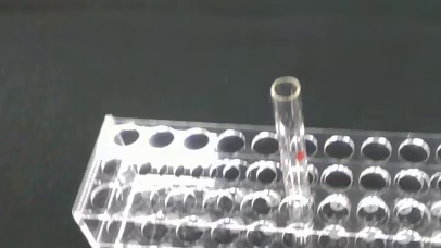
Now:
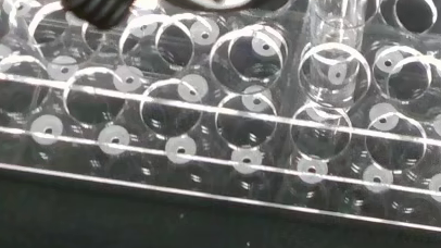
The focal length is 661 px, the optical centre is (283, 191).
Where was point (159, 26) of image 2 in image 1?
[218, 197]
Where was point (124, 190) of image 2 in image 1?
out of view
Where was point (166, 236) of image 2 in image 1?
out of view
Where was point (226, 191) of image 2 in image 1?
out of view
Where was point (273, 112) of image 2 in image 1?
[278, 230]
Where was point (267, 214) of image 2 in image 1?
out of view
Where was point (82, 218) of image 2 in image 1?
out of view
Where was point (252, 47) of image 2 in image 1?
[267, 198]
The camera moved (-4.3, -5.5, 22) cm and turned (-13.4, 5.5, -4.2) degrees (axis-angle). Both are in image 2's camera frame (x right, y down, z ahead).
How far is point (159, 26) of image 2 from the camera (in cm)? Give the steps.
Match in image 1: (218, 197)
Lens distortion: small
Corrected for the turn = (218, 197) rotated by (13.4, -5.5, 4.2) degrees = (156, 31)
Parallax in y = 31 - 26 = 5 px, too small to triangulate
Estimated depth: about 26.0 cm
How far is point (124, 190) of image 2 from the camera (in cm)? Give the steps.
Match in image 1: out of view, so can't triangulate
Estimated depth: about 23.9 cm
